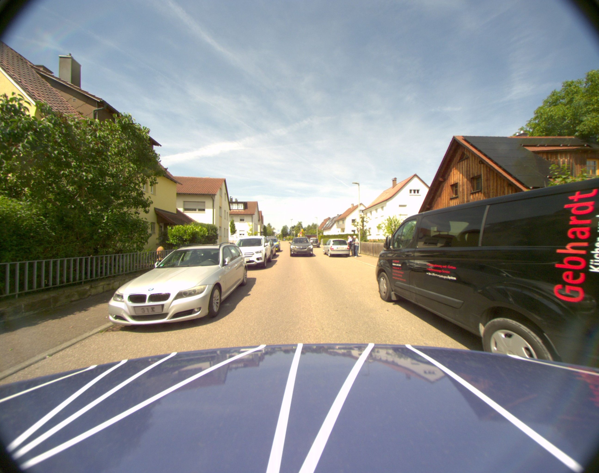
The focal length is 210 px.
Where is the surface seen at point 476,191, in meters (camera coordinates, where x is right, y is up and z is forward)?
(13.43, 3.64, 16.06)

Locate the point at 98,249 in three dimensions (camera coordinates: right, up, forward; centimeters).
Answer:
(-636, -34, 660)

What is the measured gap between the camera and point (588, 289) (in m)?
1.52

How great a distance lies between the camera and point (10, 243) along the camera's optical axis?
13.4 feet

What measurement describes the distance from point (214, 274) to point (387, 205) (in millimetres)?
30751

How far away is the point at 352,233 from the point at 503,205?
118 feet

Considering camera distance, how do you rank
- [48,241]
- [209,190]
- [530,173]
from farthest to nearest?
[209,190], [530,173], [48,241]

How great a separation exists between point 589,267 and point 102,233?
8837mm

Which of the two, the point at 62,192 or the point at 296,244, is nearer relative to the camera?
the point at 62,192

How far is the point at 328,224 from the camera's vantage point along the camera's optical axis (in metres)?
75.5

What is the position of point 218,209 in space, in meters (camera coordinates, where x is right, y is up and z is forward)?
(-10.40, 3.76, 26.65)

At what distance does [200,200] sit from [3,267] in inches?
877

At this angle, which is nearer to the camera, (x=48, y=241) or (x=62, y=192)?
(x=48, y=241)

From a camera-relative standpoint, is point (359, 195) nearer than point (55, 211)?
No

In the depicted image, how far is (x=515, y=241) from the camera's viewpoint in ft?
6.98

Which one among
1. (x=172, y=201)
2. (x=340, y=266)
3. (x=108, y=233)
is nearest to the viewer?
(x=108, y=233)

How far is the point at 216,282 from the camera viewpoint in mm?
4445

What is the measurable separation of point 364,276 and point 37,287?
936cm

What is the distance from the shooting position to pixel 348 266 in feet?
38.9

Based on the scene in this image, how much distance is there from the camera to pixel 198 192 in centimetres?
2451

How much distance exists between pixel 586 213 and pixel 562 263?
412mm

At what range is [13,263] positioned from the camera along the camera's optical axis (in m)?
4.02

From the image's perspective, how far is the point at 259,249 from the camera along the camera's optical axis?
35.2ft
